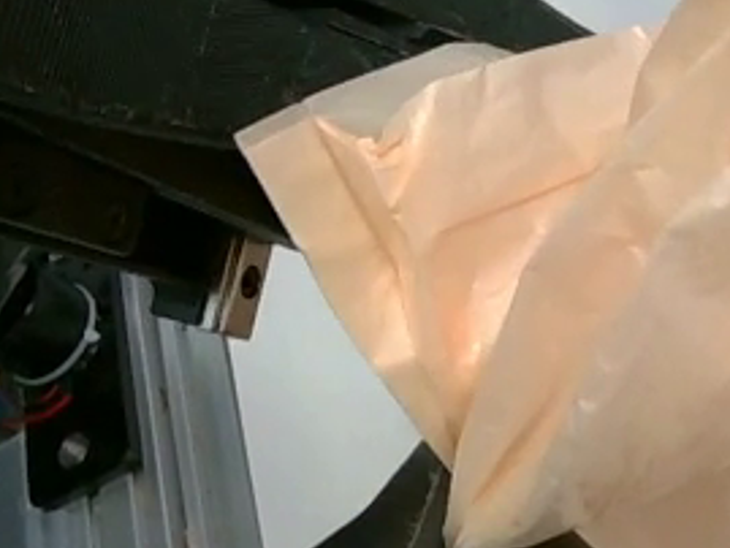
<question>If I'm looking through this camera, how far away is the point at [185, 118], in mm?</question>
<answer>132 mm</answer>
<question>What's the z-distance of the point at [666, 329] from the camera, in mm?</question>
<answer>103 mm</answer>
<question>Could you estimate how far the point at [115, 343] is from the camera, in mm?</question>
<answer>645 mm</answer>
